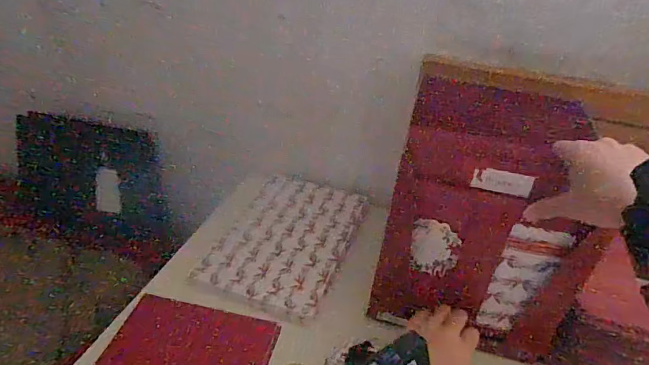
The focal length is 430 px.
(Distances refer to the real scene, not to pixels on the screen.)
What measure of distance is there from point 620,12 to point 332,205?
465 millimetres

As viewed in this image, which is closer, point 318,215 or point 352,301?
point 352,301

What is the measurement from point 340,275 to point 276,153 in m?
0.253

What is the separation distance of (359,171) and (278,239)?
0.626 ft

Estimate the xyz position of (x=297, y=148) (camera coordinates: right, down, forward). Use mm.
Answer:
(-46, -58, 743)

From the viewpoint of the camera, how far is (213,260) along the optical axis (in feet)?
1.950

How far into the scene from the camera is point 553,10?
0.564m

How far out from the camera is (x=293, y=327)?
0.523 metres

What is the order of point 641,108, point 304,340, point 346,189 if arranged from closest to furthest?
point 304,340
point 641,108
point 346,189

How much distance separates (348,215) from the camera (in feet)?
2.262

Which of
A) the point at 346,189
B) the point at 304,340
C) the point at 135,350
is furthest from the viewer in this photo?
the point at 346,189

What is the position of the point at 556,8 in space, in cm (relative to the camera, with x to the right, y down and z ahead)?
(30.0, -22.5, 56.1)

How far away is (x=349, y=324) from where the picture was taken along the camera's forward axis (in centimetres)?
53.8

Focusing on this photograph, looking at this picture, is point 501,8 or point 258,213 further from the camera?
point 258,213

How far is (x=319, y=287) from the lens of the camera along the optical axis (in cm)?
56.7

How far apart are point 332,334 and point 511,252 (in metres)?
0.228

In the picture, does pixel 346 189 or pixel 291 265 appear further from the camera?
pixel 346 189

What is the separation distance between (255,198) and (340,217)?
14.3 cm

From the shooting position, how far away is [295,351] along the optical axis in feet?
1.651

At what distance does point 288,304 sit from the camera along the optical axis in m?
0.540

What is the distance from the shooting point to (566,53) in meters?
0.581

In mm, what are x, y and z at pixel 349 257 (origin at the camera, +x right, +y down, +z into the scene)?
(35, 107, 620)

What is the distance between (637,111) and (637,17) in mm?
119
